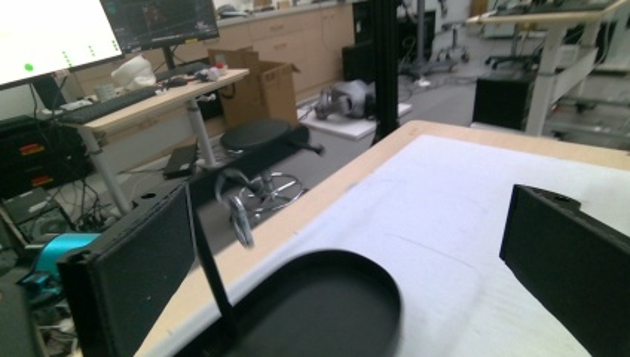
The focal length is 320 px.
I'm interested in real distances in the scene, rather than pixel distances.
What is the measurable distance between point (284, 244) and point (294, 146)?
0.678 ft

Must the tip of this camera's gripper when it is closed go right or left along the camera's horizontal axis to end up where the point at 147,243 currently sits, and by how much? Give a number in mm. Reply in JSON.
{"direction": "left", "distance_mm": 46}

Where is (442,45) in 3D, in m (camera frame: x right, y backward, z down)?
(1.562, -3.951, -1.638)

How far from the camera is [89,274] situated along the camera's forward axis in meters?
0.05

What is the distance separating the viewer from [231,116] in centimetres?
250.8

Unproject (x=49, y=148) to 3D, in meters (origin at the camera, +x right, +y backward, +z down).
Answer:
(-1.773, -2.135, -0.203)

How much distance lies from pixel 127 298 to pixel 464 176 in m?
0.56

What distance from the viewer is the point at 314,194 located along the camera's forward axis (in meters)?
0.59

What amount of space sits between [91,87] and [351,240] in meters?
1.79

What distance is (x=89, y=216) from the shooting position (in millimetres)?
1766

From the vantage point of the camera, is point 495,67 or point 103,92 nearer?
point 103,92

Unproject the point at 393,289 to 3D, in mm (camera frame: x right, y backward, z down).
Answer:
(83, -342, 118)

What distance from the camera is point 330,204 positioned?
0.55m

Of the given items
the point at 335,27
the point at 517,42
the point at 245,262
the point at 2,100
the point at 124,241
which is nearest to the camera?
the point at 124,241

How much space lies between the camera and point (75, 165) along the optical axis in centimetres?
225.5

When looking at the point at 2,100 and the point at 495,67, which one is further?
the point at 495,67

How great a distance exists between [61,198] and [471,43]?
4890 millimetres

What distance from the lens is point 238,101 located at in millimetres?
2362

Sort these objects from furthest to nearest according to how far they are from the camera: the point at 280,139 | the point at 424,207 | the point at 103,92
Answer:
the point at 103,92
the point at 424,207
the point at 280,139

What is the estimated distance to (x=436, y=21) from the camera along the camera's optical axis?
3.68 meters

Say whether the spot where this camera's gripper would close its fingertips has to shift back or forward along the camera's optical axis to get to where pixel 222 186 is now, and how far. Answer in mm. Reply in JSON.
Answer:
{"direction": "forward", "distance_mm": 137}

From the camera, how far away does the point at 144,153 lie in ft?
5.67

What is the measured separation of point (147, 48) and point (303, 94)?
1.76 meters

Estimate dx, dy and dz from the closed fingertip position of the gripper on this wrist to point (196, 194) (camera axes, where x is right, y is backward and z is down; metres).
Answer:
(-0.097, -0.124, 0.004)

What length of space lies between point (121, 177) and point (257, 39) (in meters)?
1.52

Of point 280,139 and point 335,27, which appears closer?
point 280,139

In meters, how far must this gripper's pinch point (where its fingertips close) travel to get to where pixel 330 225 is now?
0.37
